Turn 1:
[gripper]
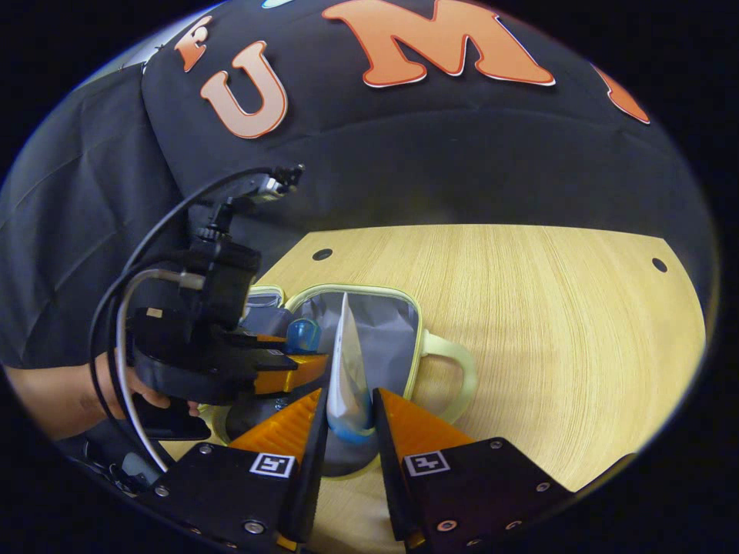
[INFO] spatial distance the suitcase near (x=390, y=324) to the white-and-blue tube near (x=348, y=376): 23.7 centimetres
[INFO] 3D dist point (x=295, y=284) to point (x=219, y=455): 51.1 centimetres
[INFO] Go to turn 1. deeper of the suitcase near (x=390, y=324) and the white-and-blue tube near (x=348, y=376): The suitcase
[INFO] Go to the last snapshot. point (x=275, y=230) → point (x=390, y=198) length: 40.5 centimetres
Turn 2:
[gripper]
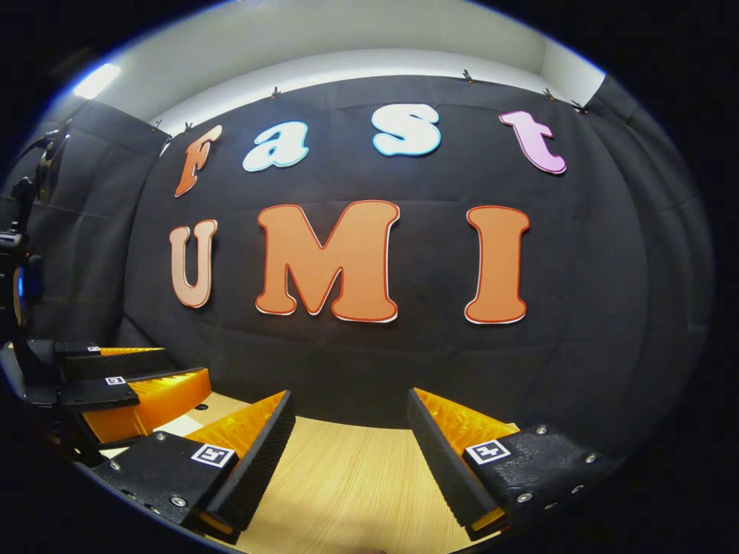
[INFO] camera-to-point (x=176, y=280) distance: 67.6 centimetres
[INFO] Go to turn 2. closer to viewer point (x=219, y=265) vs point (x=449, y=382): Point (x=449, y=382)
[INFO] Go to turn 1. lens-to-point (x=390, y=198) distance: 56.0 centimetres
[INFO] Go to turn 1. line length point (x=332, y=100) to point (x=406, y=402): 56.2 centimetres
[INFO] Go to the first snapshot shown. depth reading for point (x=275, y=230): 75.5 centimetres
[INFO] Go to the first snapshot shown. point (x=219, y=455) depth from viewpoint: 5.3 centimetres
